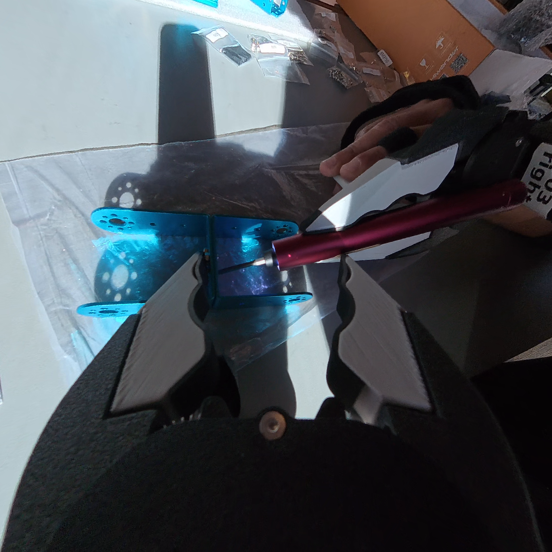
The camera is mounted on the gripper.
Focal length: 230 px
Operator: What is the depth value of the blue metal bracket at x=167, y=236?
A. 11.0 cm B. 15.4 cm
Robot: B
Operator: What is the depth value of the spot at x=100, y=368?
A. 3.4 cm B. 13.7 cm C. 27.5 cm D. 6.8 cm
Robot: D
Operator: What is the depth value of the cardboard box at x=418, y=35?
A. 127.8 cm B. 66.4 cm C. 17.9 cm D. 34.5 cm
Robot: D
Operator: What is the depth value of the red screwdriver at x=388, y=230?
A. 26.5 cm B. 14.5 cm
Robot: B
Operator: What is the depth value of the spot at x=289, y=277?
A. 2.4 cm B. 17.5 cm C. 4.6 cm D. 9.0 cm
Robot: B
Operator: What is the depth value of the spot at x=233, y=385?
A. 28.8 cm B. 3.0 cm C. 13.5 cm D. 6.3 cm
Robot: C
